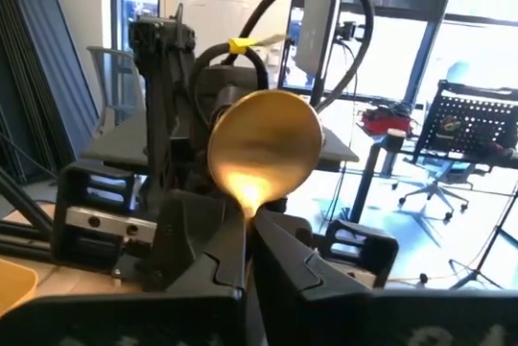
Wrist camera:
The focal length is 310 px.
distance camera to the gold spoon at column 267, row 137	10.5cm
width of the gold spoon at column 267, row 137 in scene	4.1cm
